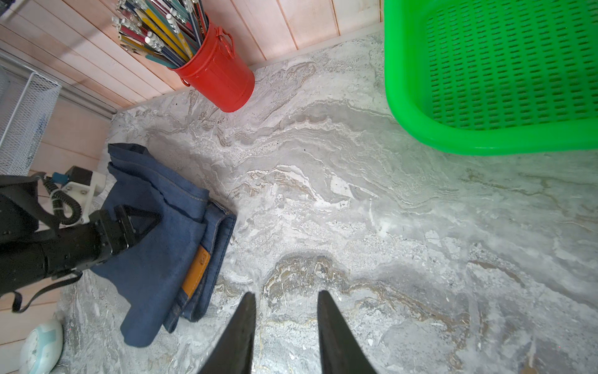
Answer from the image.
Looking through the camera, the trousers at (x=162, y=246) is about 34.7 centimeters away.
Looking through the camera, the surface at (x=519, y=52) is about 21.6 centimeters away.
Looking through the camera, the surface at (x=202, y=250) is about 32.4 centimeters away.
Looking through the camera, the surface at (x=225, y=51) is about 31.9 centimeters away.
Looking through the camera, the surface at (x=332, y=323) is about 7.2 centimeters away.
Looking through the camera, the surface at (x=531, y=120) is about 19.9 centimeters away.
